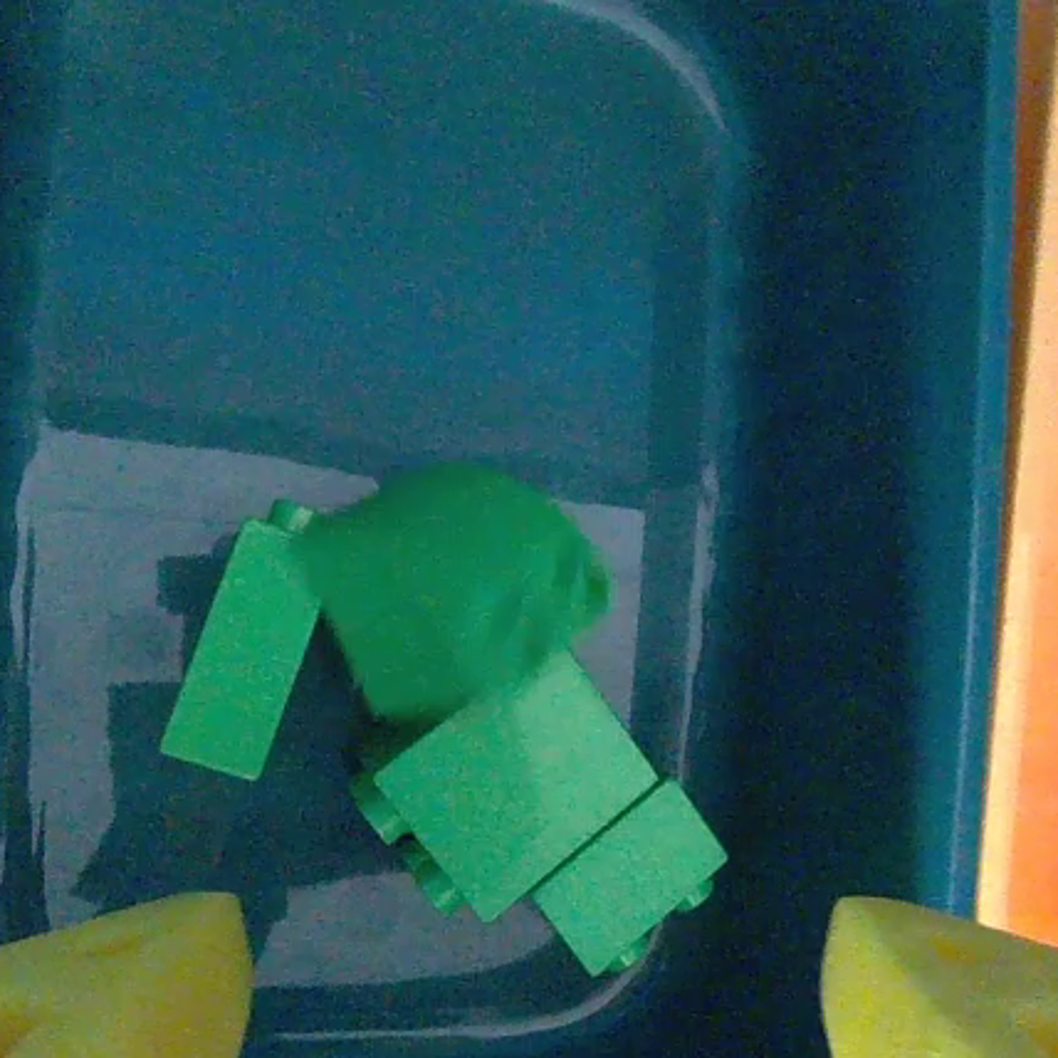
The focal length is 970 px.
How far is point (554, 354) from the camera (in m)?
0.190
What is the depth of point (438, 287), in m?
0.184
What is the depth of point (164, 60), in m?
0.170
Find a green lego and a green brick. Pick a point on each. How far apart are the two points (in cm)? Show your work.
Green lego: at (651, 863), depth: about 16.5 cm
Green brick: at (507, 784), depth: about 15.8 cm
Gap in the image plane: about 2.9 cm
Depth gap = 16.5 - 15.8 = 0.7 cm
Total distance = sqrt(gap in the image plane^2 + depth gap^2) = sqrt(2.9^2 + 0.7^2) = 3.0 cm
